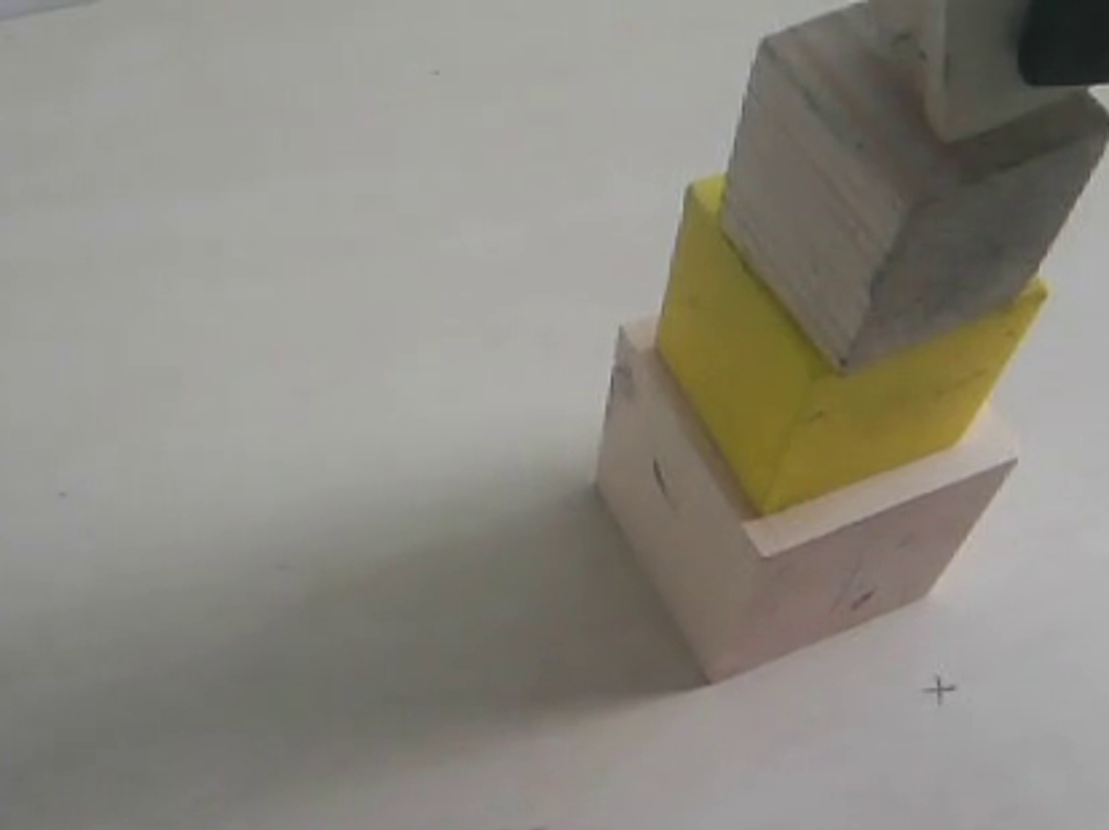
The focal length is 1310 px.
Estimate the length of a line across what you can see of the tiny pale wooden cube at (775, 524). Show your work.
True size ~ 10.7 cm
Edge pixels: (597, 475), (940, 571)
Apparent size = sqrt((940 - 597)**2 + (571 - 475)**2) = 356 px
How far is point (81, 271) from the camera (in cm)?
46.6
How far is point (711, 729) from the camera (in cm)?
38.8
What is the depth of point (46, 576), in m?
0.406
